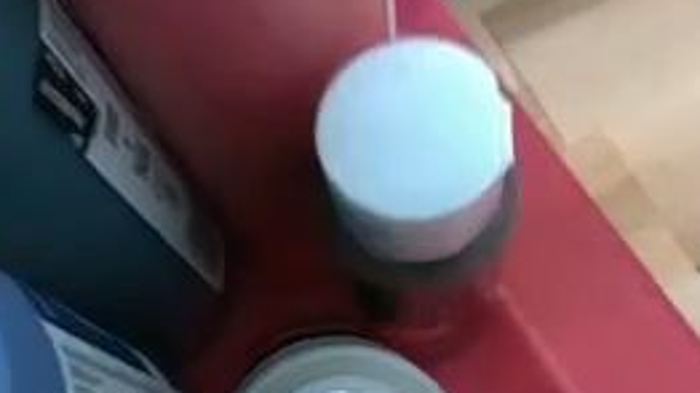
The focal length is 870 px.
which one is more distant the surface at <30, 378> or the surface at <637, 244> Between the surface at <30, 378> and the surface at <637, 244>, the object deeper in the scene is the surface at <637, 244>.
Give me the depth of the surface at <217, 308>. (in millimetres) In this image, the depth of the surface at <217, 308> is roughly 186 mm.
Could you tell me how far apart the surface at <637, 244> and the surface at <30, 378> really are, in millimetres? The straight-line distance between the surface at <637, 244> and the surface at <30, 378> is 165 mm.
quick check: the surface at <690, 76> or the surface at <244, 30> closer to cam? Of the surface at <690, 76> and the surface at <244, 30>, the lower depth value goes to the surface at <244, 30>.
